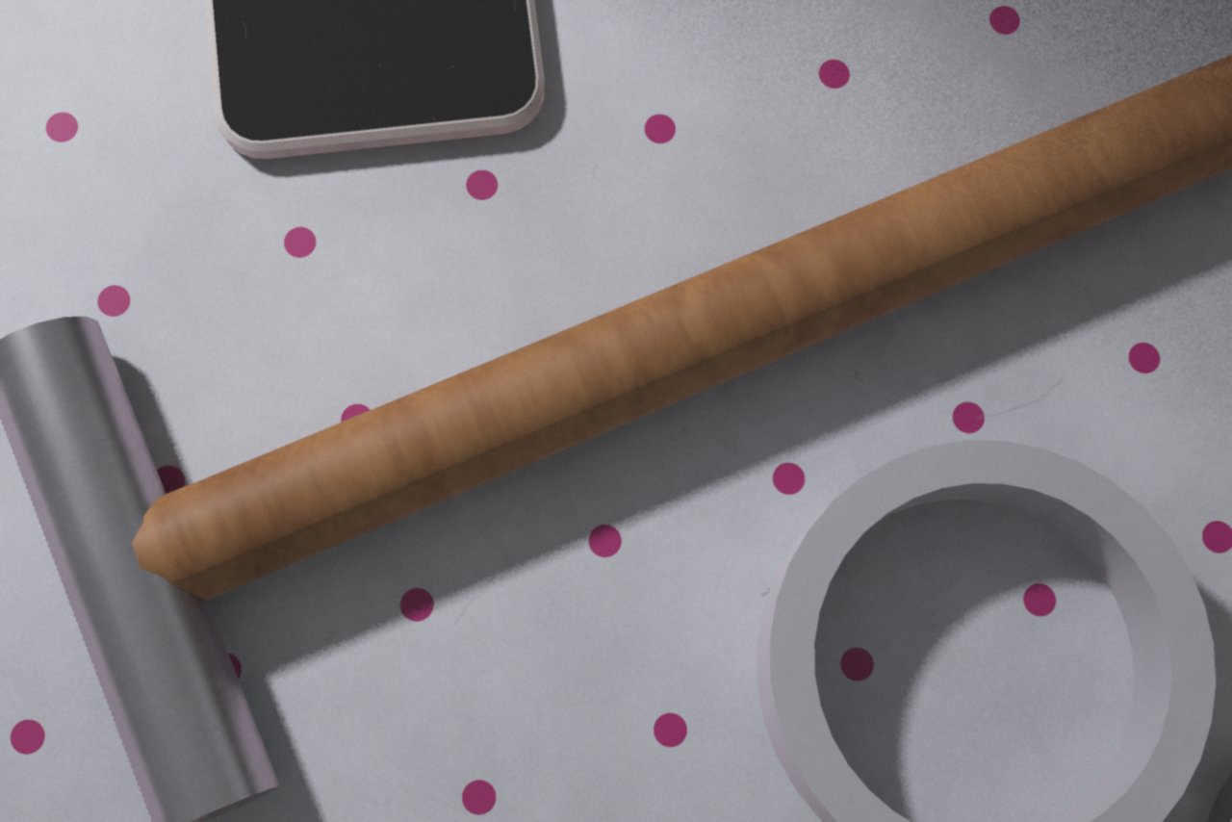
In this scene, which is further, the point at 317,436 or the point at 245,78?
the point at 245,78

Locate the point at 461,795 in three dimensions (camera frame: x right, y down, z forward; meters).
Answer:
(-0.034, 0.084, 0.377)

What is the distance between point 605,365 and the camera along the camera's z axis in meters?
0.37

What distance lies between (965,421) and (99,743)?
207 mm

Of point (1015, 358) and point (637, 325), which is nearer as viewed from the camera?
point (637, 325)

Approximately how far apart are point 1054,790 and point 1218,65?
0.555 feet

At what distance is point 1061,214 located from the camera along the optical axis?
38.5cm

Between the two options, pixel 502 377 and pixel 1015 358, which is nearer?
pixel 502 377

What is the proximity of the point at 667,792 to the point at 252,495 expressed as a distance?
111 millimetres

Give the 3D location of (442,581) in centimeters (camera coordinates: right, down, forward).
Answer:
(-3.9, 3.8, 38.6)

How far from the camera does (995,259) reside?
1.270ft

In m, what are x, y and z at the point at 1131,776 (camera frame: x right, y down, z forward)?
(0.109, 0.077, 0.363)

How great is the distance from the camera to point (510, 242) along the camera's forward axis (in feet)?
1.32

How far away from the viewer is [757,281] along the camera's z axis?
37.6 centimetres

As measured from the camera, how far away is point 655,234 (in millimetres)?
404

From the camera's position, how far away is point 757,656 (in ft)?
1.26

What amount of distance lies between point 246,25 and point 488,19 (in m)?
0.06

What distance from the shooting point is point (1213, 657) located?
14.35 inches

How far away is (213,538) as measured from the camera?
36.0 centimetres

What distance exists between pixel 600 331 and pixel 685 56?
0.08 meters

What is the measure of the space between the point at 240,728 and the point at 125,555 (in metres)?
0.04
